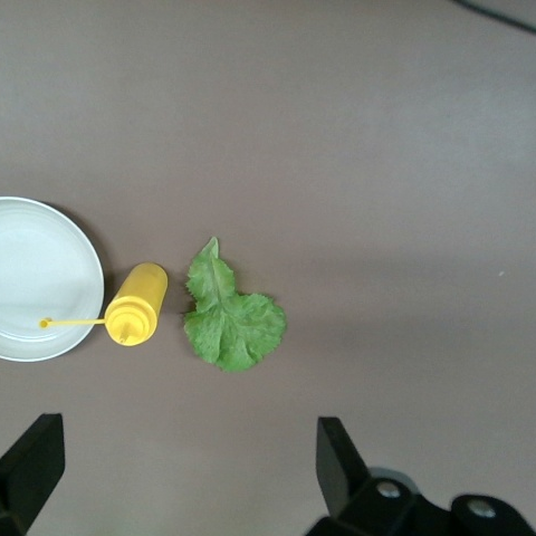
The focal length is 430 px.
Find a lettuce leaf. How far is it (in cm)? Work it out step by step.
Pixel: (233, 328)
Endpoints: (189, 277), (263, 356)
Size in pixels = sqrt((263 - 189)^2 + (356 - 277)^2) = 108 px
Real size: about 13.9 cm
Depth = focal length * real size / size in pixels = 430 * 13.9 / 108 = 55.3 cm
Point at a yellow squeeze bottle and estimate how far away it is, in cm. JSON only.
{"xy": [134, 309], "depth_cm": 38.4}
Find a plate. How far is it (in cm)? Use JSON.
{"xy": [12, 262], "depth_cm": 51.5}
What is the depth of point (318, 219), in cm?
51.7
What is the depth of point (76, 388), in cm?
56.3
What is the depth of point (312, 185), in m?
0.507
